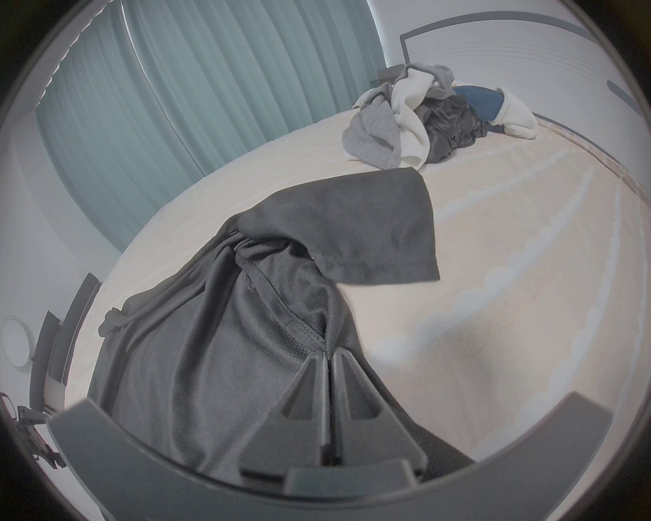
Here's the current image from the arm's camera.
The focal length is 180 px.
farther item, the point at x=410, y=300 vs the point at x=460, y=200: point at x=460, y=200
the point at x=184, y=332 depth (from camera) (cm): 13.4
camera-to-point at x=397, y=292 distance (cm): 10.8
Euclidean the point at x=436, y=171–the point at x=422, y=408 (cm): 24.0
closest to lens, the point at x=429, y=248 or the point at x=422, y=408: point at x=422, y=408
the point at x=436, y=171 observed depth (cm): 18.4
the point at x=184, y=332 → the point at x=397, y=292 length (cm): 19.0
spatial distance the point at x=460, y=200 to the point at x=429, y=248 (cm): 8.3
